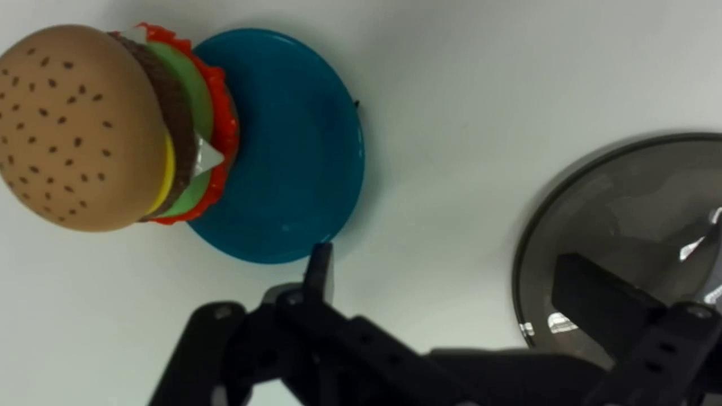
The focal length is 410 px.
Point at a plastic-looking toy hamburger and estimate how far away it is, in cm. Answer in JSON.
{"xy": [119, 126], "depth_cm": 12.4}
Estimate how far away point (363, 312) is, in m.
0.194
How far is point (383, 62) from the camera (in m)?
0.167
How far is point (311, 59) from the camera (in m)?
0.163
